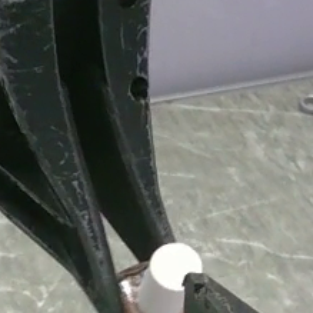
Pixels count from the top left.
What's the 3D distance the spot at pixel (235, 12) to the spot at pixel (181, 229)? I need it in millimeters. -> 325 mm
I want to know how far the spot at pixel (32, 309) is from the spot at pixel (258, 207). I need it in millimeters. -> 261 mm
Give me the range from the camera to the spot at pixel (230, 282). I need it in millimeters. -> 594 mm
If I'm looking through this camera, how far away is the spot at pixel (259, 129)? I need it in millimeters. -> 772 mm
